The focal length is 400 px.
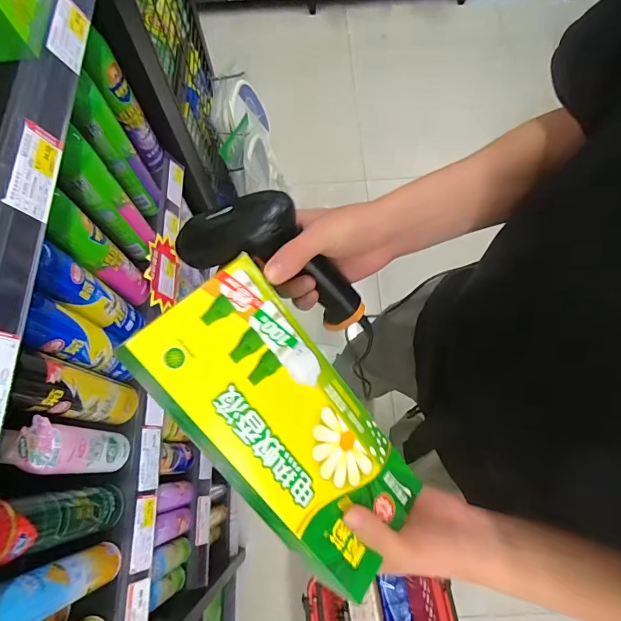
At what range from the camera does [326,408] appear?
0.300 meters

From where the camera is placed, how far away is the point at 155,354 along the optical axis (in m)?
0.240

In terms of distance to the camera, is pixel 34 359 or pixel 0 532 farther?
pixel 34 359

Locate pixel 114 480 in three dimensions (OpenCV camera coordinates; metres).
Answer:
(-0.298, 0.258, 0.602)

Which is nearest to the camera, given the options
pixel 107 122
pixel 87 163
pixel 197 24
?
pixel 87 163

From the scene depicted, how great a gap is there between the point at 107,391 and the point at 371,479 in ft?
1.298

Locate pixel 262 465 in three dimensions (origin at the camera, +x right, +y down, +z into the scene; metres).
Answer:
(-0.032, 0.103, 0.264)

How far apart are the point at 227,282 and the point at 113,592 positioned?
566 mm

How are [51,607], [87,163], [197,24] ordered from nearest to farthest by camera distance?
[51,607] < [87,163] < [197,24]

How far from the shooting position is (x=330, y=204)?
173.8 centimetres

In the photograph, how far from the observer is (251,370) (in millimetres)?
271

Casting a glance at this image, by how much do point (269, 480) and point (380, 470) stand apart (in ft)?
0.324

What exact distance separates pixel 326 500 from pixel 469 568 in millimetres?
130

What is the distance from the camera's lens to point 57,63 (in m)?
0.445

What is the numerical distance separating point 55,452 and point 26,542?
0.290ft

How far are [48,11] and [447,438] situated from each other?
2.170 feet

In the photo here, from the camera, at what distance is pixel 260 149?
1191mm

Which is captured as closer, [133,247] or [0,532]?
[0,532]

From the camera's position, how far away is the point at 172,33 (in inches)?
32.74

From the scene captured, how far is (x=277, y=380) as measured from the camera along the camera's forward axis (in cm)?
28.0

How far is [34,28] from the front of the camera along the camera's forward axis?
1.392ft

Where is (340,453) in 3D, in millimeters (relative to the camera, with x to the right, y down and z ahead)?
(23, 108, 300)

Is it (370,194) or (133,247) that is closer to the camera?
(133,247)
